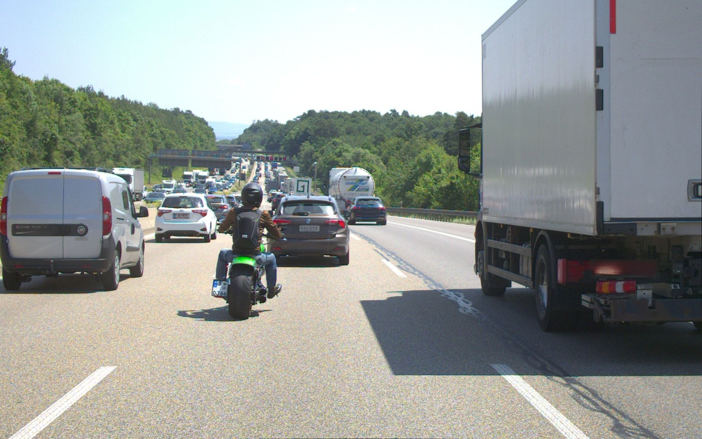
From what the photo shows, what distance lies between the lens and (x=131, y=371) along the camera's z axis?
1084cm

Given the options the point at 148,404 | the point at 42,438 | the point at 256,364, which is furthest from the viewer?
the point at 256,364

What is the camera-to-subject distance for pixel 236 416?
865 centimetres

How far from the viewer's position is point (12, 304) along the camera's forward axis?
56.3 feet

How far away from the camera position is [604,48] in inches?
442

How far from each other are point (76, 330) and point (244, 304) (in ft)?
6.24

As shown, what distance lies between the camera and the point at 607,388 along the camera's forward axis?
10.2 m

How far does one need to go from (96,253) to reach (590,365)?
30.0ft

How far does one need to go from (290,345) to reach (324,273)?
38.2 ft

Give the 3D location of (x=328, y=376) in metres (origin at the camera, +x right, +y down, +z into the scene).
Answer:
(-0.17, 1.36, 10.62)

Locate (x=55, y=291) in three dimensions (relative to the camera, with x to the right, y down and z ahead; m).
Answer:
(-4.50, 1.17, 19.25)

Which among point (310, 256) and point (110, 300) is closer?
point (110, 300)

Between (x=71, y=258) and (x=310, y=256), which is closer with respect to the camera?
(x=71, y=258)

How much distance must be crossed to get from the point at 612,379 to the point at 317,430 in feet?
11.6

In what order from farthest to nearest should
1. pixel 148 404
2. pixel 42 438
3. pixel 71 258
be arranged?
1. pixel 71 258
2. pixel 148 404
3. pixel 42 438

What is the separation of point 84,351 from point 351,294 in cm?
750

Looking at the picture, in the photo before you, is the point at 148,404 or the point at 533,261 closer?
the point at 148,404

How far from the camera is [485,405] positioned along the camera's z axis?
921 centimetres

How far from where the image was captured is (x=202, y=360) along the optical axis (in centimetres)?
1158

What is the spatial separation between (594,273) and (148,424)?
5.83 metres

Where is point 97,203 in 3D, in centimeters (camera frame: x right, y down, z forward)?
(-371, -17, 1850)

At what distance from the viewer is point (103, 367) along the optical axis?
11071mm

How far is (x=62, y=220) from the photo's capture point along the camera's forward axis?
18.4 meters
